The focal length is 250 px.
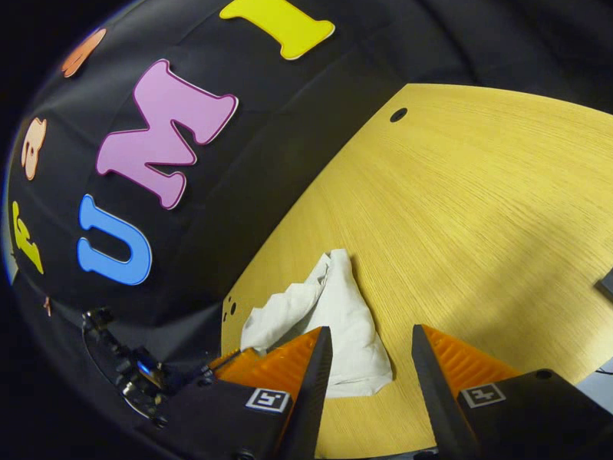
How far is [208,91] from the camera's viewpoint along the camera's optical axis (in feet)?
1.603

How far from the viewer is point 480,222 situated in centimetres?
22.4

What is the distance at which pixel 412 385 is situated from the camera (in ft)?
0.629

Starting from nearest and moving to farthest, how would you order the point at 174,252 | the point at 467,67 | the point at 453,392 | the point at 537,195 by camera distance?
the point at 453,392, the point at 537,195, the point at 467,67, the point at 174,252

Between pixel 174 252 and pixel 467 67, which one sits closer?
pixel 467 67

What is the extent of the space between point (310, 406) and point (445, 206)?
0.299 m

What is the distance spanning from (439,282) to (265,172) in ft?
1.929

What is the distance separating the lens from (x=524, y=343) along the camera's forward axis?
0.123 meters

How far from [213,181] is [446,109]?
0.616 m

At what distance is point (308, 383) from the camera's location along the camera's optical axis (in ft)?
0.281

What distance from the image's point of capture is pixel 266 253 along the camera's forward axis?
0.769 m

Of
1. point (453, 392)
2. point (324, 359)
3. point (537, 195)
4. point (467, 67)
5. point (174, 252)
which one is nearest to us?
point (453, 392)

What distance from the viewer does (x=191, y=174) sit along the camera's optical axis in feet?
2.004

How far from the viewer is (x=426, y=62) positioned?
50.7 centimetres

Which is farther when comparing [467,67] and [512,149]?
[467,67]

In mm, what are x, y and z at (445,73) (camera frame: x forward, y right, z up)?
(498, 373, 534)

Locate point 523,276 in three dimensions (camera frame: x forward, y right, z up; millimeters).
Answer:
(154, 192, -51)

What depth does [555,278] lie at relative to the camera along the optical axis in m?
0.124

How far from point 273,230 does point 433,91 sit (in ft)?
2.230

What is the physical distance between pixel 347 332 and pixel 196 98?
642 millimetres

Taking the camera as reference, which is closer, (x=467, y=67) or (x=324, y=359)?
(x=324, y=359)

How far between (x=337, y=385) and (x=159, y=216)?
0.663m

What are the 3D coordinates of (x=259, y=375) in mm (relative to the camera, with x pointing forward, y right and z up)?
(92, -26, -73)
